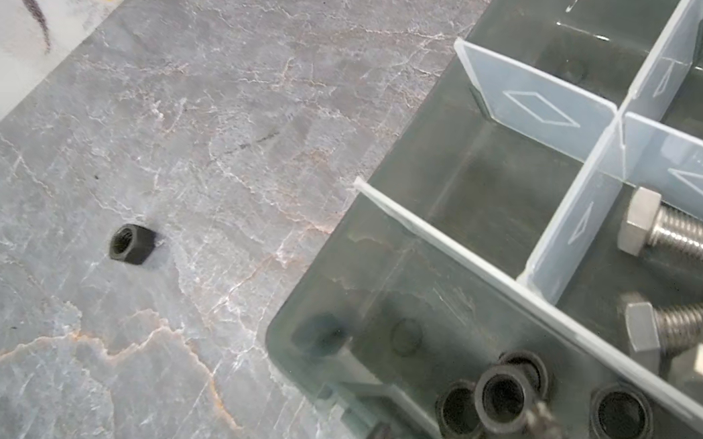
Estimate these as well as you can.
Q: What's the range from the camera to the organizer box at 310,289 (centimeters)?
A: About 18.4 cm
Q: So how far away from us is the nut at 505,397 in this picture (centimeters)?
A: About 16.2 cm
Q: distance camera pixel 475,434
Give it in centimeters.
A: About 16.2 cm
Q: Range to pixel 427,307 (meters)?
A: About 0.201 m
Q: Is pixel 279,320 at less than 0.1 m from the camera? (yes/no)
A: No
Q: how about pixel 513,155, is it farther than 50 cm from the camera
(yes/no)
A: No
